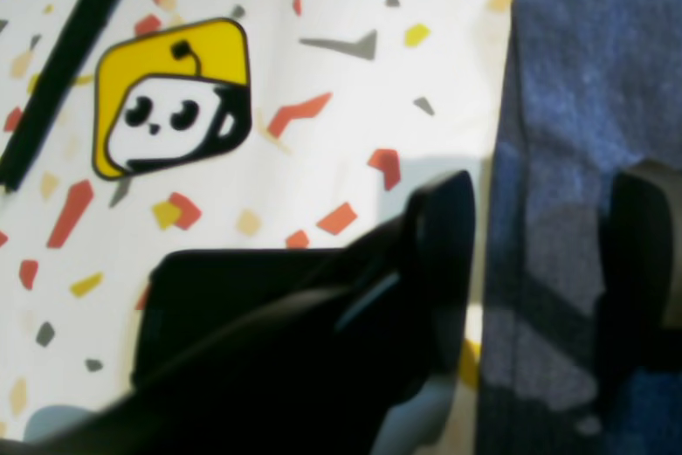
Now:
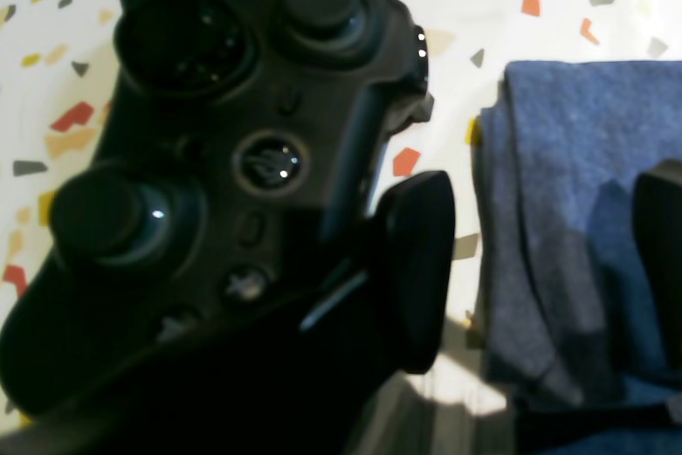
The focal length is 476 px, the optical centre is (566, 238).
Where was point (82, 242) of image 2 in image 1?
moved
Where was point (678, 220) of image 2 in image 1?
on the gripper
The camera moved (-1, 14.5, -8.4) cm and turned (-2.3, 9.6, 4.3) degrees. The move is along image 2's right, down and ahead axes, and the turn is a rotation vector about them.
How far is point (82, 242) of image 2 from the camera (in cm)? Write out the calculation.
In image 1: it moved, so can't triangulate
Estimated depth ≈ 10.3 cm
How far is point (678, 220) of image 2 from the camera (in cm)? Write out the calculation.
In image 1: it moves with the camera, so can't triangulate
Estimated depth ≈ 9.0 cm
